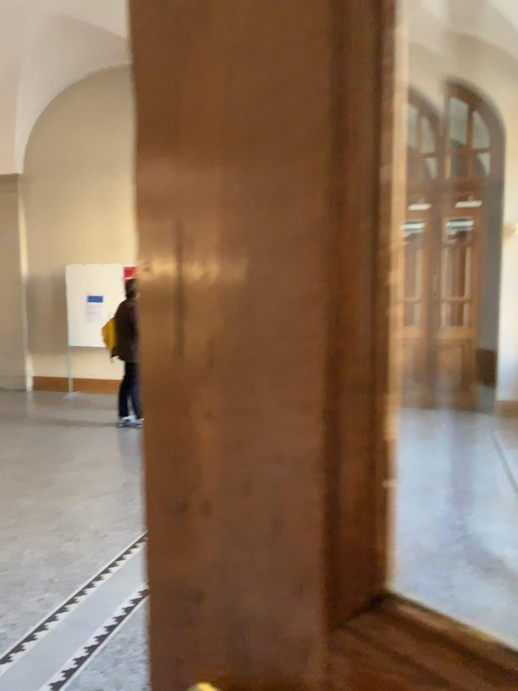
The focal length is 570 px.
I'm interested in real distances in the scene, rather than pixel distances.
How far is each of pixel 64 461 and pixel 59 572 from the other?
1862mm

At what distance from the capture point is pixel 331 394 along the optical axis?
237 millimetres

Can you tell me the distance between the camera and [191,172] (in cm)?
28

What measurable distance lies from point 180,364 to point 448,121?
5.32 feet

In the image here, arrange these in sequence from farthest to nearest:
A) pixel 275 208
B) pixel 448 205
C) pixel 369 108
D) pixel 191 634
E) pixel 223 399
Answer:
pixel 448 205 → pixel 191 634 → pixel 223 399 → pixel 275 208 → pixel 369 108

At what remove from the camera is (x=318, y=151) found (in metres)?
0.22

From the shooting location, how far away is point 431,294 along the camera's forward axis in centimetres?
169

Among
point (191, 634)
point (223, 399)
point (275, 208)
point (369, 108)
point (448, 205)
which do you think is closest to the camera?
point (369, 108)

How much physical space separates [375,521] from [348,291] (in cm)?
10

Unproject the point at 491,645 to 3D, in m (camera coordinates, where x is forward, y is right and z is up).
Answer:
(0.19, 0.08, -0.10)

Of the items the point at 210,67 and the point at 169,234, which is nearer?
the point at 210,67

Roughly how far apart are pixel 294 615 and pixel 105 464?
4.89 metres

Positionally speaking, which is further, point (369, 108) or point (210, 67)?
point (210, 67)

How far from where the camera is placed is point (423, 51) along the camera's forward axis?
5.19ft

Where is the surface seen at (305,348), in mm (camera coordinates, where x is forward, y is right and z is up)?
(237, 20, -4)

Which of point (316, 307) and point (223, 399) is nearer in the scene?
point (316, 307)

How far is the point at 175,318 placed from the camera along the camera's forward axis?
0.30 metres

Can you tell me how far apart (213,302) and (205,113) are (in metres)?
0.09

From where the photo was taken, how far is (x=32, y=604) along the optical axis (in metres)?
2.90

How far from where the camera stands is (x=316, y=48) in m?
0.21

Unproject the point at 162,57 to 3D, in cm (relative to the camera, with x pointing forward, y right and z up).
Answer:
(28, -5, 14)

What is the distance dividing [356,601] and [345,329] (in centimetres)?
11

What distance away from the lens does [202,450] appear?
0.95 ft
